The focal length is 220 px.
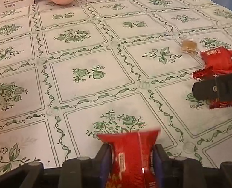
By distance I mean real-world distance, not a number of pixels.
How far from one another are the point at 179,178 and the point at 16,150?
0.493 feet

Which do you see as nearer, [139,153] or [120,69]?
[139,153]

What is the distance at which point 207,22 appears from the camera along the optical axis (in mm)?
368

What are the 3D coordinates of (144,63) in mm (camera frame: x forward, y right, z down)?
(276, 35, -39)

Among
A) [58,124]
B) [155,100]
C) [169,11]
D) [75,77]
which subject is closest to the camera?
[58,124]

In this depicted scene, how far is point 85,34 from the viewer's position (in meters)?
0.321

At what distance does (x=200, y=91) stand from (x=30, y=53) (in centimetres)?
22.3

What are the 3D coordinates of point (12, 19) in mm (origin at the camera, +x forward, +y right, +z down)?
(383, -201, -144)

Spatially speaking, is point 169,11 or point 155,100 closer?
point 155,100

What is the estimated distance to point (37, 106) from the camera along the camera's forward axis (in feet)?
0.730

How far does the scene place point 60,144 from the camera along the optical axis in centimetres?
19.0

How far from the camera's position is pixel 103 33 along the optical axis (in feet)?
1.058

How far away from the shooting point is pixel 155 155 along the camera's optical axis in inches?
4.89

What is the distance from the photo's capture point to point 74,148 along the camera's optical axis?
186mm

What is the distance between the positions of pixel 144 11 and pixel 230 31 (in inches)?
6.31

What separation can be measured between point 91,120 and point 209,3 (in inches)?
15.64

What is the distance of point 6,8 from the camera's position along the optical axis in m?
0.416
